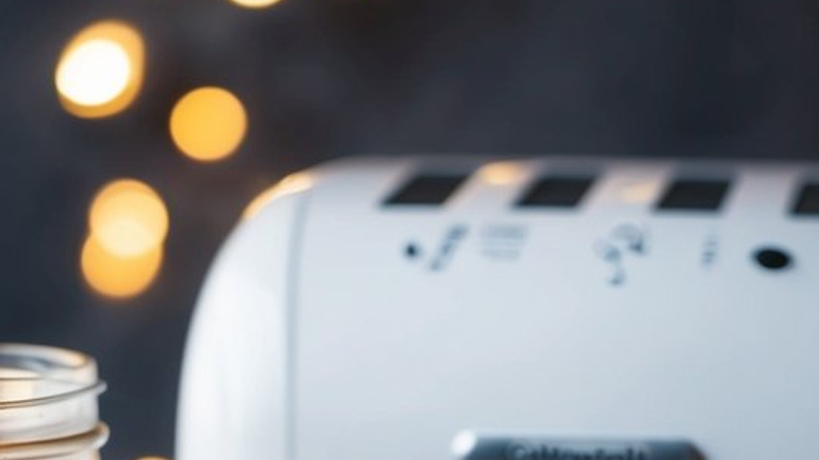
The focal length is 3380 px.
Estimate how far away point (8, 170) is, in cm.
106.9
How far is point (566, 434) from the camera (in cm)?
84.4
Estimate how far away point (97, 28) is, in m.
1.055
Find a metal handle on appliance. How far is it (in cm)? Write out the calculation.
Pixel: (578, 454)
Edge pixels: (451, 450), (704, 459)
Size in the image = sqrt((704 - 451)^2 + (459 - 450)^2) = 253 px
True size ≈ 6.3 cm
Distance = focal length * true size / size in the image = 3380 * 6.3 / 253 = 84.2 cm
